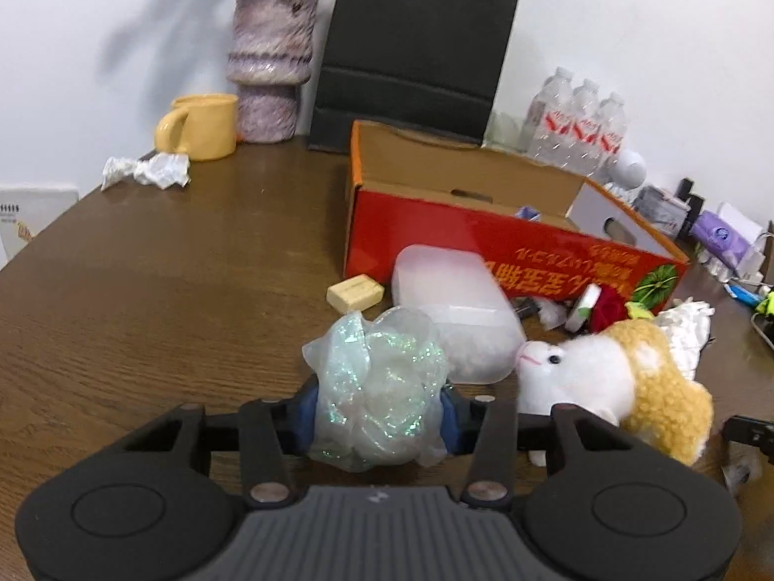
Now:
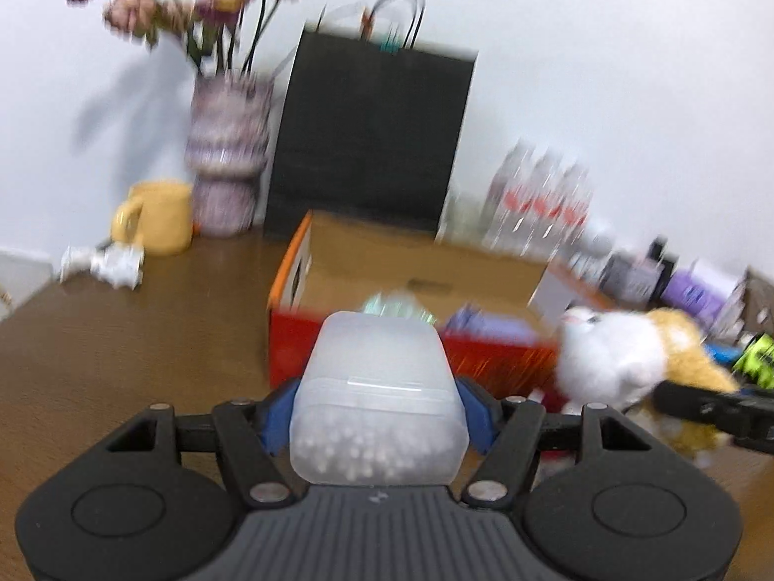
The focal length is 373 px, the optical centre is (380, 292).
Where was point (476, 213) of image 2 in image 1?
[515, 134]
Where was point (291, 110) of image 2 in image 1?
[338, 24]
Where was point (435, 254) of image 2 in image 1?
[483, 163]
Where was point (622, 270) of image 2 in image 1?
[652, 203]
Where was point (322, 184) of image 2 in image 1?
[369, 95]
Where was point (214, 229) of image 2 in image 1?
[258, 138]
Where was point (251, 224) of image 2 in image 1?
[294, 134]
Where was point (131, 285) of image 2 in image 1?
[180, 187]
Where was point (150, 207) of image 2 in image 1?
[195, 113]
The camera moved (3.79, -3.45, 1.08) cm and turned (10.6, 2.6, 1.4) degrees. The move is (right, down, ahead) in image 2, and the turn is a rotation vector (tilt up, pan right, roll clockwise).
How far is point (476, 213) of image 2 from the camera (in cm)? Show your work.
In image 1: (515, 134)
Lens distortion: too large to triangulate
Depth ~ 64.1 cm
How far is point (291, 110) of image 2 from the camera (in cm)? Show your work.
In image 1: (338, 24)
Lens distortion: too large to triangulate
Depth ~ 46.6 cm
